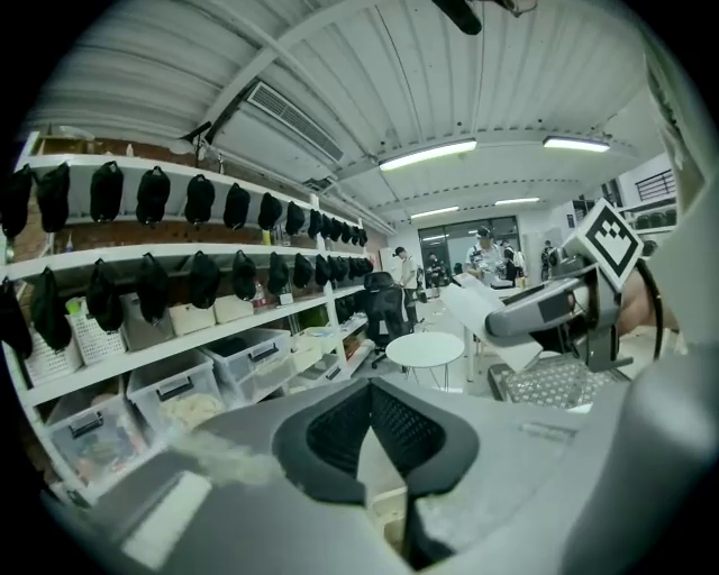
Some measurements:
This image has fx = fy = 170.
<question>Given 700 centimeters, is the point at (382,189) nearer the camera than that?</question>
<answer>Yep.</answer>
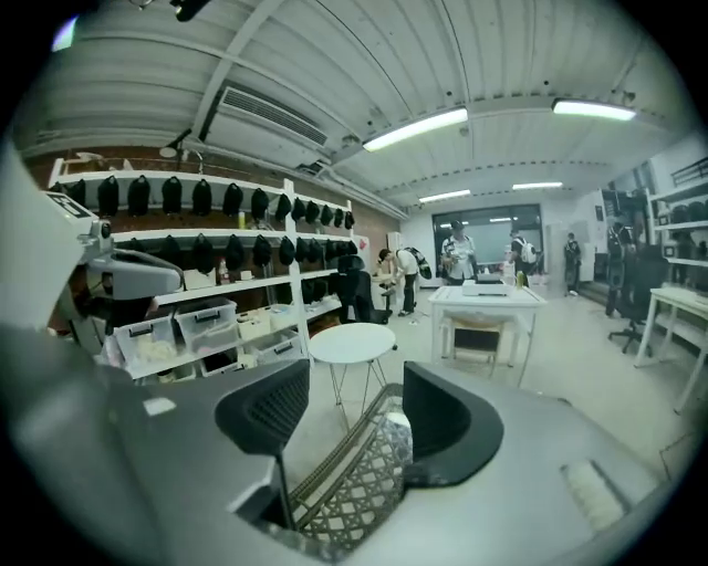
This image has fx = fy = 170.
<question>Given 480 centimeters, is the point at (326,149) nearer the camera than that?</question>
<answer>Yep.</answer>
